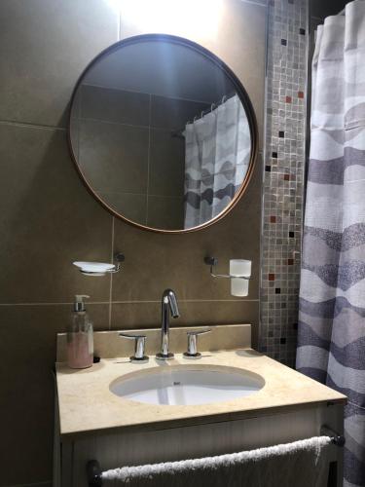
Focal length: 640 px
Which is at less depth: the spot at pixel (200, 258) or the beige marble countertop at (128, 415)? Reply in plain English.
The beige marble countertop at (128, 415), it seems.
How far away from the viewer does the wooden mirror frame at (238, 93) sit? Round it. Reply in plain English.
1.8m or so.
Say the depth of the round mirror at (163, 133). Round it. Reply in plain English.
Somewhere near 1.8m.
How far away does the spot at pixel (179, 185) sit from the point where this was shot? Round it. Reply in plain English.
About 1.8m.
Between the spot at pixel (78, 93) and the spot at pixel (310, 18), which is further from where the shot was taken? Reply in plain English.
The spot at pixel (310, 18) lies farther out.
